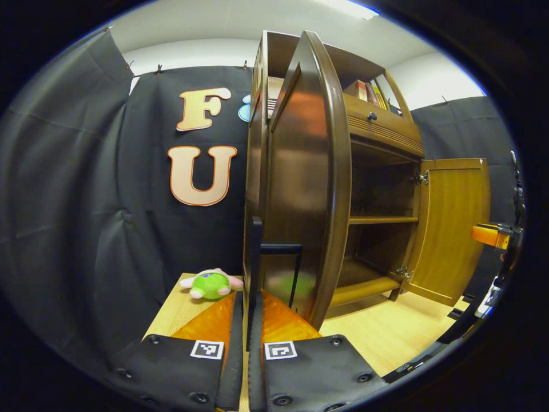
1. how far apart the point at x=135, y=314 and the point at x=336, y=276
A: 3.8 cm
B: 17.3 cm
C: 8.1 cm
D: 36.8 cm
D: 36.8 cm
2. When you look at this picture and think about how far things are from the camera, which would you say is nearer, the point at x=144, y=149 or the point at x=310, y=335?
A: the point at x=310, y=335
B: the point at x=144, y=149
A: the point at x=310, y=335
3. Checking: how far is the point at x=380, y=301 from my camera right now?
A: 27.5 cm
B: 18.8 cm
B: 18.8 cm
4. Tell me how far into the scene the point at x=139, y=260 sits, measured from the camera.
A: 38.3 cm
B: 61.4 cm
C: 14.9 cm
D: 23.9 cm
D: 23.9 cm
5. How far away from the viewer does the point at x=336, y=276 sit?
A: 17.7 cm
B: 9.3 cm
B: 9.3 cm
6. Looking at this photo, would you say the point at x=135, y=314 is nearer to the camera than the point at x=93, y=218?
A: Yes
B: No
B: No
